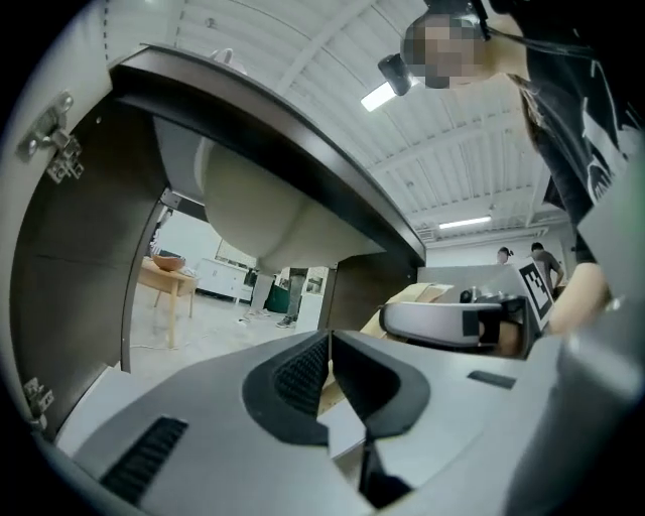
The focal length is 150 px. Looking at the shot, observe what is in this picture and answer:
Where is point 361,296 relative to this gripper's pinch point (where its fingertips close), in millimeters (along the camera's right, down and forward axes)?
(138, 98, 468)

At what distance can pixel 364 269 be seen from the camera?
606 mm

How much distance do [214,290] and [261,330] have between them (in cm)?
173.9

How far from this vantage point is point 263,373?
0.054m

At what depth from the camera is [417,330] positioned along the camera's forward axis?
4.04 inches

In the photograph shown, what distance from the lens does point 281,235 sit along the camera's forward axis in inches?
11.62

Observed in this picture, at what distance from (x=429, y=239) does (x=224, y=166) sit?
15.074 ft

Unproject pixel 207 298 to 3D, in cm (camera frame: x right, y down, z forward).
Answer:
(-224.9, 78.4, 246.8)

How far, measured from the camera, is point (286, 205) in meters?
0.254

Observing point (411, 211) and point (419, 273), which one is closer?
point (419, 273)

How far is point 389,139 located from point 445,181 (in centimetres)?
136.7

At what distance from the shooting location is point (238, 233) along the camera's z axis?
0.308 metres

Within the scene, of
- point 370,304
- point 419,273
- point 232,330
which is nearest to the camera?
point 419,273

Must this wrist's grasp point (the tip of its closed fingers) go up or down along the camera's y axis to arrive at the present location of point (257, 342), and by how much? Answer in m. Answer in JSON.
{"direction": "down", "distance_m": 0.744}

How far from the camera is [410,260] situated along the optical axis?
392 millimetres

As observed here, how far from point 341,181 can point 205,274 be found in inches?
132.50

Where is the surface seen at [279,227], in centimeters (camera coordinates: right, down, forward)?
(-8.5, -5.9, 28.2)

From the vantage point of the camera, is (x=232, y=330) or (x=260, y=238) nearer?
(x=260, y=238)

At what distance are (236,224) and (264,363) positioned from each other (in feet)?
0.974

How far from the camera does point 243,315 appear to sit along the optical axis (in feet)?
6.983

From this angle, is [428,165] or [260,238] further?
[428,165]

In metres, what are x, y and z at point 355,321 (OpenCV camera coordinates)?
(0.122, 0.251, 0.565)

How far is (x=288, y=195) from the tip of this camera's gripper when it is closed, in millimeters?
219

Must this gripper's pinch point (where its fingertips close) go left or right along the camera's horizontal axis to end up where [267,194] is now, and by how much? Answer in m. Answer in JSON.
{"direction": "left", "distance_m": 0.103}

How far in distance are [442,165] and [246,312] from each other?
4.154m

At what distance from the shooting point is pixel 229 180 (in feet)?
0.716

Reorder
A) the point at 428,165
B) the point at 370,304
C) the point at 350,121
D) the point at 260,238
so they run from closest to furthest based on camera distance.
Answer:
the point at 260,238, the point at 370,304, the point at 350,121, the point at 428,165
